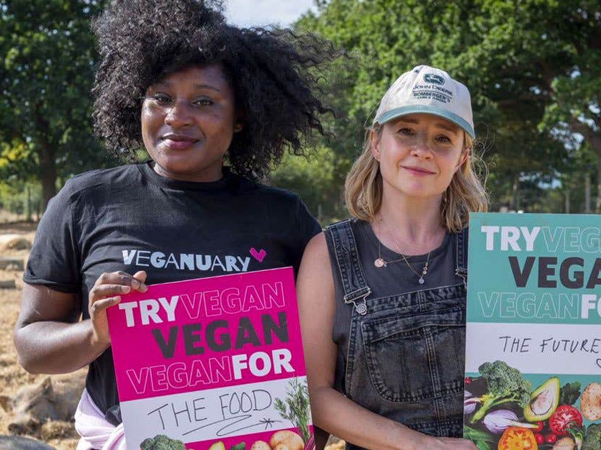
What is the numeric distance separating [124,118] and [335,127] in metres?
2.01

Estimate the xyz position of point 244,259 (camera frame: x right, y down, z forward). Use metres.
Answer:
(-0.16, 0.10, 2.38)

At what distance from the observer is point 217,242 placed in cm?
238

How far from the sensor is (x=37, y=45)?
2517 cm

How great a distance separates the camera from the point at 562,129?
2800cm

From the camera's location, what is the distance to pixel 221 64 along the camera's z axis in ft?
8.38

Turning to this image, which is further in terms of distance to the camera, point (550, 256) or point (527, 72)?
point (527, 72)

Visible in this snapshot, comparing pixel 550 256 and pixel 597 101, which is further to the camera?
pixel 597 101

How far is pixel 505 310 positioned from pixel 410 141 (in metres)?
0.52

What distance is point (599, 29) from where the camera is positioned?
909 inches

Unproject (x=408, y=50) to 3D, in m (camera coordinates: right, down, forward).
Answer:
(2.94, -4.76, 22.37)

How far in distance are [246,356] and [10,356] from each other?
6.07 metres

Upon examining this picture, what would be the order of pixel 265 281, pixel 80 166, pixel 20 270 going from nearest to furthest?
pixel 265 281 < pixel 20 270 < pixel 80 166

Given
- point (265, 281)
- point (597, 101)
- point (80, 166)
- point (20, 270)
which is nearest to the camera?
point (265, 281)

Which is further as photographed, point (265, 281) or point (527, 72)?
point (527, 72)

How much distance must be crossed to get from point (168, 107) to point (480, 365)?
115 cm

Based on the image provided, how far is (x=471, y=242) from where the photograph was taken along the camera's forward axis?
2168 mm

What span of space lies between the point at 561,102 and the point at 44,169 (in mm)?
17352

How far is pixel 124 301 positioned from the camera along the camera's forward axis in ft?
6.87

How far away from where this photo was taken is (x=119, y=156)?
309 centimetres

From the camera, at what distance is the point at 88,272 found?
2.35 meters

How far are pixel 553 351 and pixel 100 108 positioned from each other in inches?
65.9

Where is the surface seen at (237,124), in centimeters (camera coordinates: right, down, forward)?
(-21, -33, 273)
